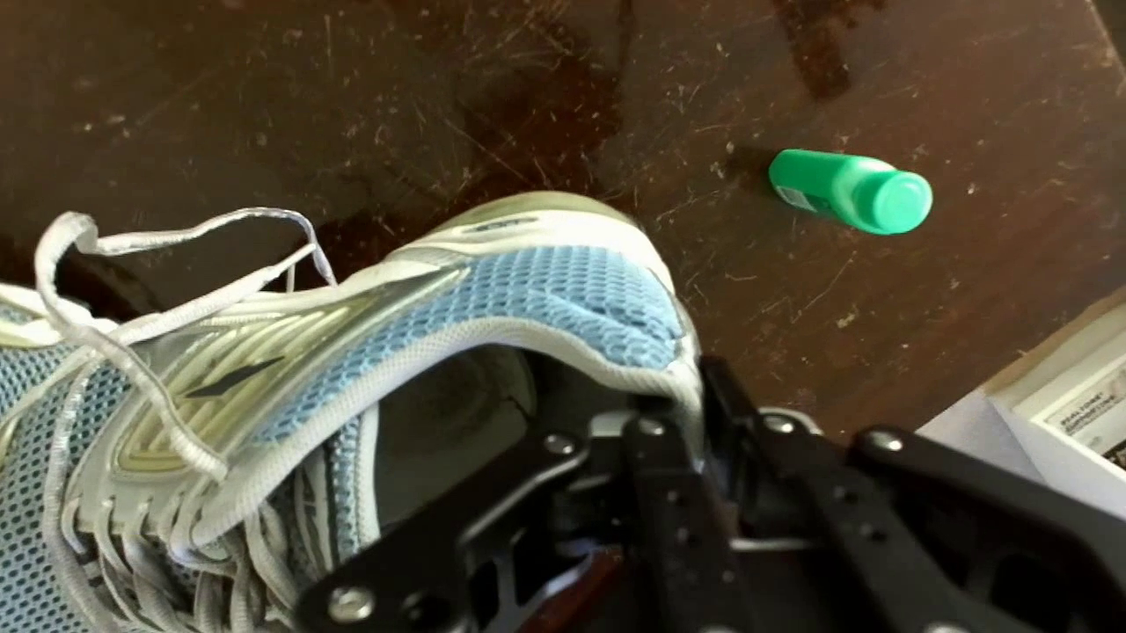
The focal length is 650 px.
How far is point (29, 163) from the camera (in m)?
0.312
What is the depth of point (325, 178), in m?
0.319
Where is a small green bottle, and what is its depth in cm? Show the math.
Position in the image: (849, 188)
Opposite edges: (838, 221), (861, 155)
Size in pixels = sqrt((861 - 838)^2 + (221 - 155)^2) = 70 px
Physical size ≈ 2.8 cm
Depth = focal length * physical size / size in pixels = 650 * 2.8 / 70 = 26.0 cm
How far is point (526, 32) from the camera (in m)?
0.301
